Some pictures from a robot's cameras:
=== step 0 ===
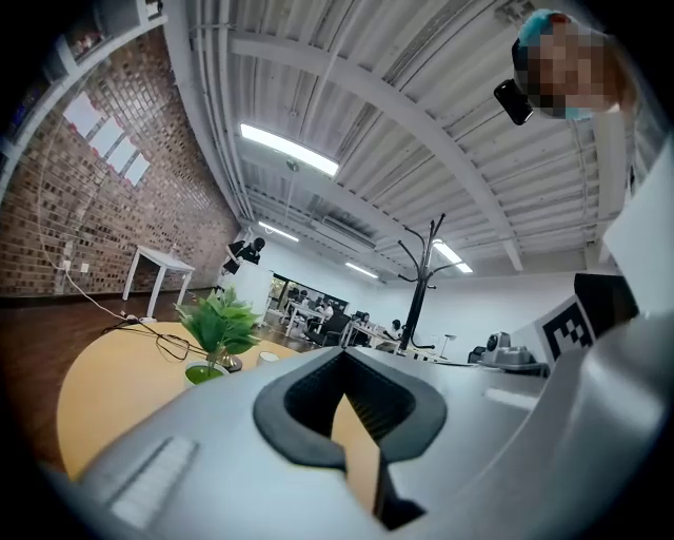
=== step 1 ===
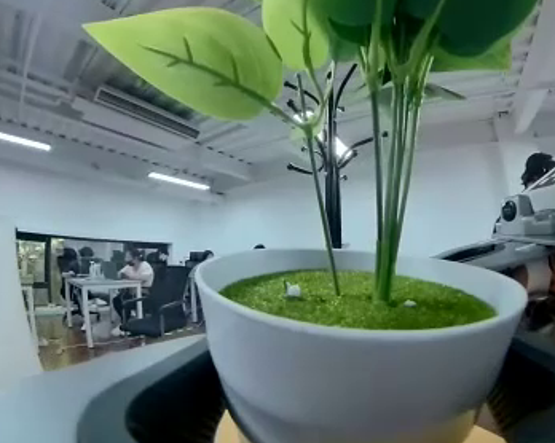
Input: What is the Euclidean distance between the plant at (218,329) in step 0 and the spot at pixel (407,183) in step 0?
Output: Just about 2.64 m.
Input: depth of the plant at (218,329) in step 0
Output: Estimated at 0.25 m.
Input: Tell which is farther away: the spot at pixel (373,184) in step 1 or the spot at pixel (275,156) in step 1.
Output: The spot at pixel (275,156) in step 1 is the more distant one.
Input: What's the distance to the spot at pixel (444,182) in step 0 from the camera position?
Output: I'd say 1.86 m.
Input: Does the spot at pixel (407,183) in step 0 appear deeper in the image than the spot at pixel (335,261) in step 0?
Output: no
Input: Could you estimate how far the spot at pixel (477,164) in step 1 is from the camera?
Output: Maybe 2.77 m.
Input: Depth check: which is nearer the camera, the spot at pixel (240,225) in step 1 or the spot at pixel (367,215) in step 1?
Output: The spot at pixel (367,215) in step 1, by the look of it.
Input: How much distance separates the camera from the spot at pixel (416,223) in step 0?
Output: Roughly 2.98 m from the viewpoint.
